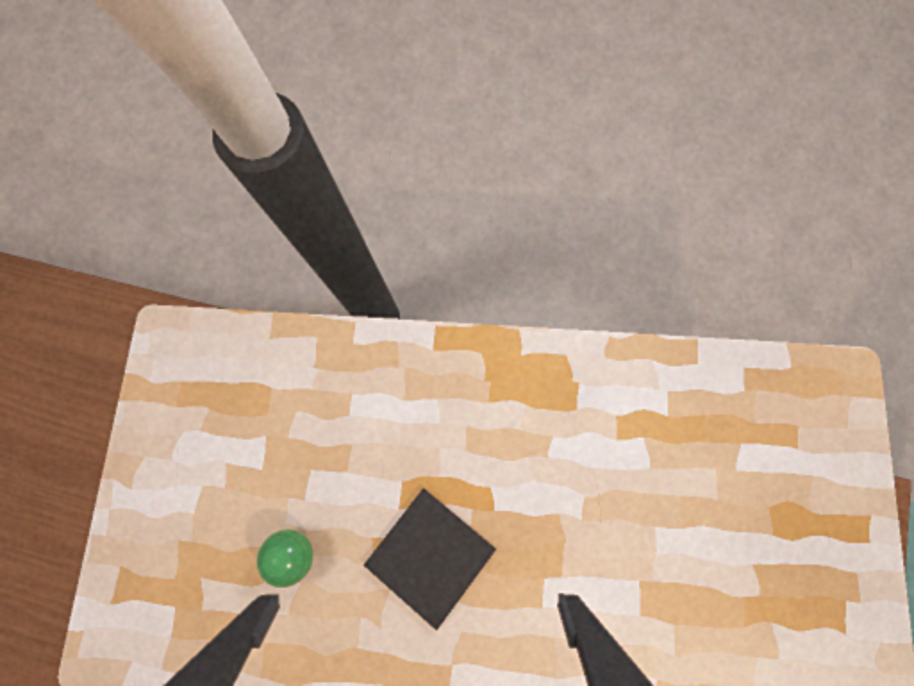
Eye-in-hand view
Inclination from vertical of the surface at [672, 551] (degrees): 90 degrees
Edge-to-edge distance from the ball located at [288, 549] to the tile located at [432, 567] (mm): 39 millimetres
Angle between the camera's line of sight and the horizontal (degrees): 76 degrees
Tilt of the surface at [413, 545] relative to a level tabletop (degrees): 0 degrees
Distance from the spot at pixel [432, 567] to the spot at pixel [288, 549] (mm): 113 millimetres
